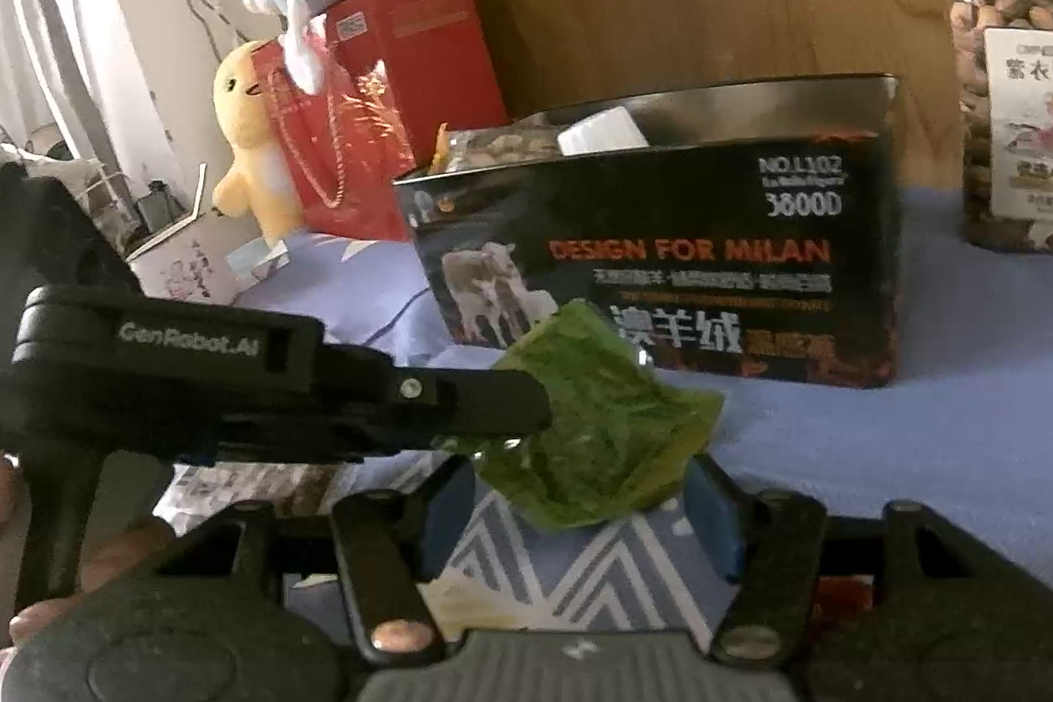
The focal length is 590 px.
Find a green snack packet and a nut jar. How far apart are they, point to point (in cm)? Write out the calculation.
Green snack packet: pixel (624, 432), depth ≈ 17.2 cm
Nut jar: pixel (1037, 25), depth ≈ 16.5 cm
Offset in the image plane ≈ 23.9 cm
Depth offset = 17.2 - 16.5 = 0.7 cm
Distance = sqrt(offset in the image plane^2 + depth offset^2) = sqrt(23.9^2 + 0.7^2) = 23.9 cm
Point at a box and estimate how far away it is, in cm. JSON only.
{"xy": [739, 243], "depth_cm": 17.3}
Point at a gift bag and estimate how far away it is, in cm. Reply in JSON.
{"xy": [344, 139], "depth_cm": 42.1}
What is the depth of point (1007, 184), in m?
0.21
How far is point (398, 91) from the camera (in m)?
0.36
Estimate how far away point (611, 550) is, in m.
0.15
